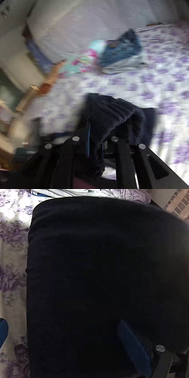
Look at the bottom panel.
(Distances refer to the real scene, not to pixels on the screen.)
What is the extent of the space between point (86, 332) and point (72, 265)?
6.2 centimetres

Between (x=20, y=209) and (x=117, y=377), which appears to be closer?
(x=117, y=377)

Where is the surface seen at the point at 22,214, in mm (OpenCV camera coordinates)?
(-137, -142, 218)

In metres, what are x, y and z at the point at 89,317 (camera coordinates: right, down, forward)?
(-0.004, 0.029, 0.113)

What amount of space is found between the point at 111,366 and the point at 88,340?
0.03 metres

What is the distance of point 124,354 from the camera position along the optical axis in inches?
4.25

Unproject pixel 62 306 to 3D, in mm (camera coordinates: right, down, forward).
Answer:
(-27, 20, 111)

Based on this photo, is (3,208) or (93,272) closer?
(93,272)

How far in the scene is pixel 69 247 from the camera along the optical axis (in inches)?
5.05

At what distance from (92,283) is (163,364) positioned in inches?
3.49

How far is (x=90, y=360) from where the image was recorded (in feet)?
0.33

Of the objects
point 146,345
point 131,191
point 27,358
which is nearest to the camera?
point 146,345

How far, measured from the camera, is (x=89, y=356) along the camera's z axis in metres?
0.10

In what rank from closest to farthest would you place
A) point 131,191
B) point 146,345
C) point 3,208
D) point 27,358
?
point 146,345, point 27,358, point 3,208, point 131,191

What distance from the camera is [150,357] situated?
0.07 meters

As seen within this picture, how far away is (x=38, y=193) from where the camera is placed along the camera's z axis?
307 mm

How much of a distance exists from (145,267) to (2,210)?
0.27m

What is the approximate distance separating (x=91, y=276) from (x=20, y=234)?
15.3 cm

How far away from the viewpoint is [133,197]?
2.481 feet

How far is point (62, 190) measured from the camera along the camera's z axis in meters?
0.33

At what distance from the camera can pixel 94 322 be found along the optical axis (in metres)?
0.11

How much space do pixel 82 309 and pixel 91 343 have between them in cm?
3.0
